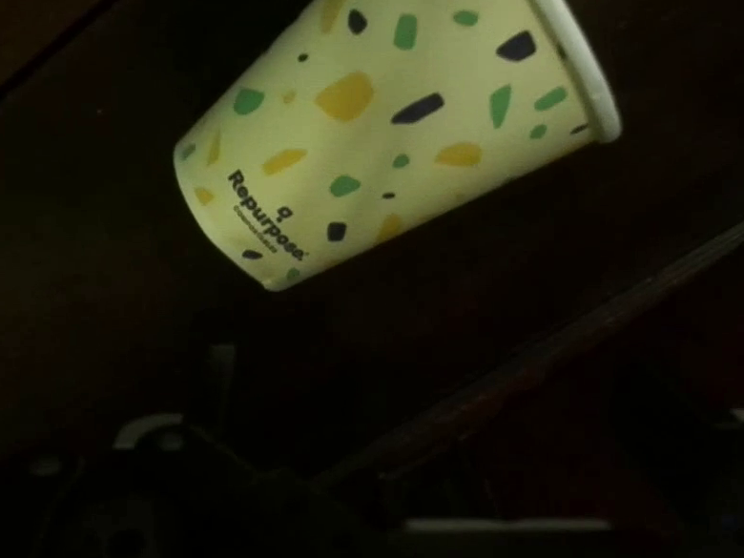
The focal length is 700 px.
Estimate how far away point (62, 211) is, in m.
0.26
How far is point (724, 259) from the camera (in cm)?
30.5
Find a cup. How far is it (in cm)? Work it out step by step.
Location: (423, 91)
Opposite edges: (178, 182), (565, 5)
Size in the image = sqrt((565 - 178)**2 + (182 - 5)**2) = 426 px
True size ~ 11.4 cm
Distance = focal length * true size / size in the image = 700 * 11.4 / 426 = 18.7 cm
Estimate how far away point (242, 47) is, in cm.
23.7
